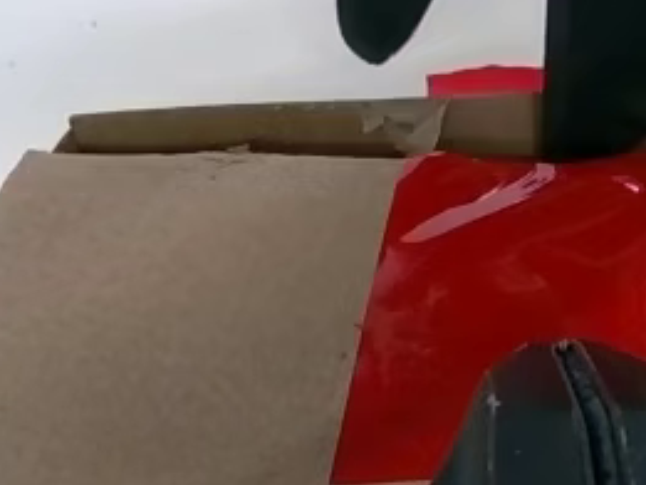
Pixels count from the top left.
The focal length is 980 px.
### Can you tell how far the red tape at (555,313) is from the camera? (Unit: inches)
4.2

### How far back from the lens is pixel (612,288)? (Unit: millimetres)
108

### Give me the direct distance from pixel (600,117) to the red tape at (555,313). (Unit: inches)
1.3

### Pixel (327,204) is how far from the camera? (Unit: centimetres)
12.9

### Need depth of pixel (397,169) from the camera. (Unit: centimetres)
13.1

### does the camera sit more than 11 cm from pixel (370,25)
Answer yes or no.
yes

